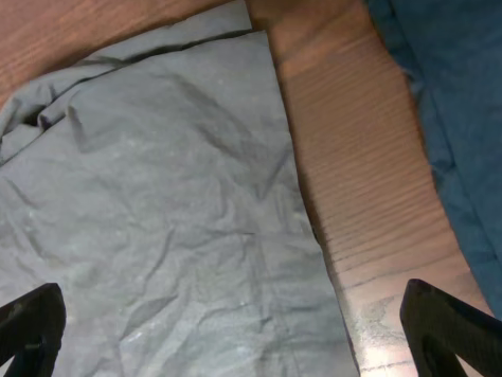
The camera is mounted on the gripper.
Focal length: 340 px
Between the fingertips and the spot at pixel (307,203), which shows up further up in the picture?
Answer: In the picture, the spot at pixel (307,203) appears further up.
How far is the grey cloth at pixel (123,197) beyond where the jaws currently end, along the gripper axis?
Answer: Something like 7 inches.
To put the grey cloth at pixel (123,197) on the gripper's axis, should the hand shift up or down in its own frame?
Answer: It's down.
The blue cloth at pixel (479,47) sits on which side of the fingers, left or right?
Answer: Easy: right.
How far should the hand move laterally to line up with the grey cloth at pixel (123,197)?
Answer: Something like 3 inches left.
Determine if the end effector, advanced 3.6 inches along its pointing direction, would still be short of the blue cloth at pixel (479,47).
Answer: yep
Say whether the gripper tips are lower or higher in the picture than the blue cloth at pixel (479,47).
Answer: The gripper tips are lower in the picture.
